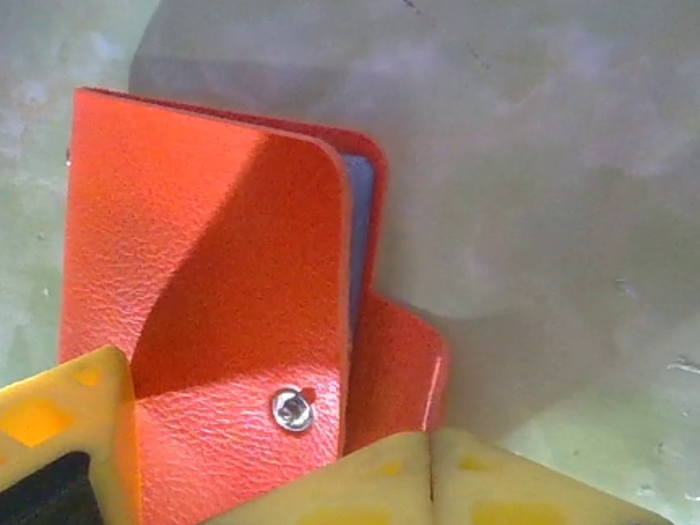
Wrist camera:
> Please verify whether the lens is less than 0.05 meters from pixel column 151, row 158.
no
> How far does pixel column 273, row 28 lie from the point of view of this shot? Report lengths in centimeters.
12.4 centimeters
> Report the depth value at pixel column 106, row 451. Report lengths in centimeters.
10.4 centimeters
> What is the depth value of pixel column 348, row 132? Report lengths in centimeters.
12.0 centimeters
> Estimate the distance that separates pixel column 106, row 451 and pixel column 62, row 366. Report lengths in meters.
0.026 meters
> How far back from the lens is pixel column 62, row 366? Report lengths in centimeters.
12.3 centimeters
